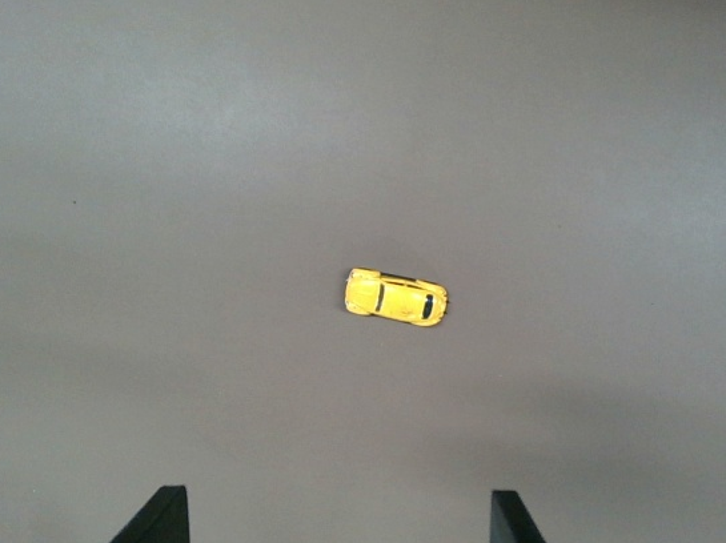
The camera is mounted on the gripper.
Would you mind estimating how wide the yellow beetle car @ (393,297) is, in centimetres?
It's about 4.5 cm across.
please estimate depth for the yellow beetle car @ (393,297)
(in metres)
The depth is 0.515 m.
